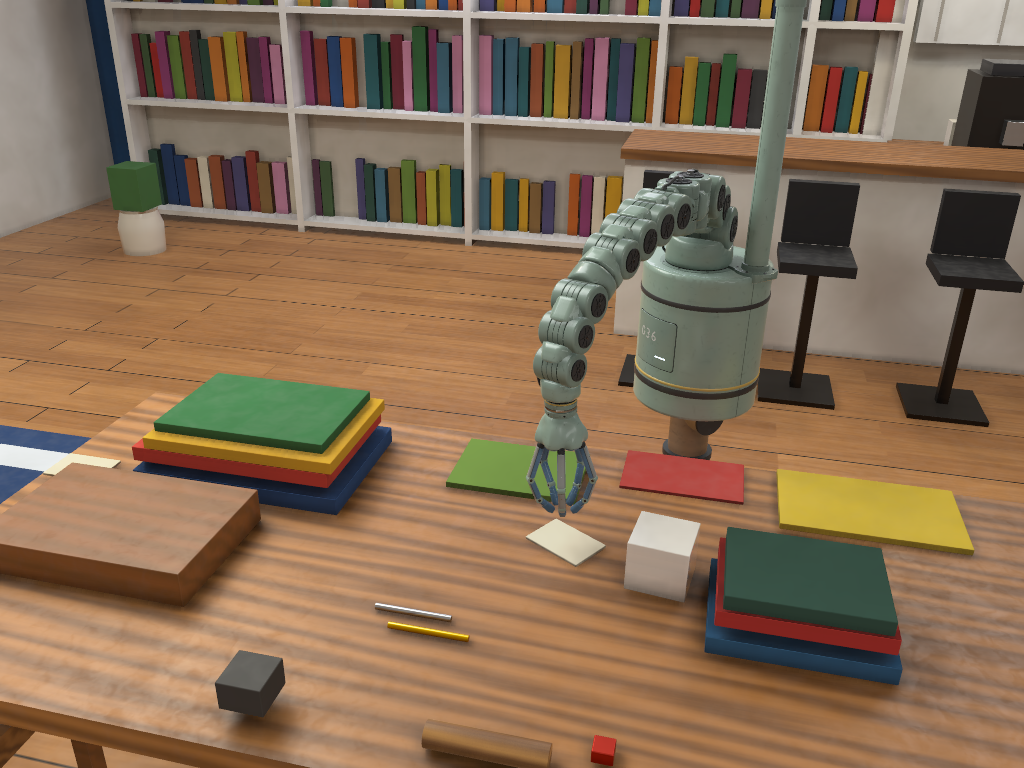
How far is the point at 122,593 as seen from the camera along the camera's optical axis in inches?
61.80

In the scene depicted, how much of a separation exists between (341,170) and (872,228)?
12.510ft

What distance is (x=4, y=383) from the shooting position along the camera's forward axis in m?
4.21

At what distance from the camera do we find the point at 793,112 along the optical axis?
18.645 feet

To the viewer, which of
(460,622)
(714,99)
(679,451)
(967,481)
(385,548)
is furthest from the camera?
(714,99)

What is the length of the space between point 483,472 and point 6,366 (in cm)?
344.6

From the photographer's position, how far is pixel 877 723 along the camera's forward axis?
1.33 m

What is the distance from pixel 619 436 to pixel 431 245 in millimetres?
2984

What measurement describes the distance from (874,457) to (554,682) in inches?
106.60

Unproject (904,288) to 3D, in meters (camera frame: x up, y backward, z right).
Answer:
(0.473, -4.432, 1.942)

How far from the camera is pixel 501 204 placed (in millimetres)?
6320

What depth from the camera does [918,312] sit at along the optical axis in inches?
175.76

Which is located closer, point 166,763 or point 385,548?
point 385,548

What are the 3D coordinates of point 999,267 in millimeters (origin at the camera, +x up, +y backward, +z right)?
(500, -3847, 2094)

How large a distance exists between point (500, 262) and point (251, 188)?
83.12 inches

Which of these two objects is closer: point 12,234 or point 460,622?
point 460,622

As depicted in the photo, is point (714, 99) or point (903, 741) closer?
point (903, 741)

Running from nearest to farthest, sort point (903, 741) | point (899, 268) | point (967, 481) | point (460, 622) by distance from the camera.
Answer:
point (903, 741)
point (460, 622)
point (967, 481)
point (899, 268)

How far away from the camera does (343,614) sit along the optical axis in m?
1.54

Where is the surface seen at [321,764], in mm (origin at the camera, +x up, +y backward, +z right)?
(-531, -1251, -266)

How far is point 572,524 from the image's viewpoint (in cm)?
179.4

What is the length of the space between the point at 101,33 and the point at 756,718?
7.46m

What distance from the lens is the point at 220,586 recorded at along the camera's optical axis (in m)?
1.60
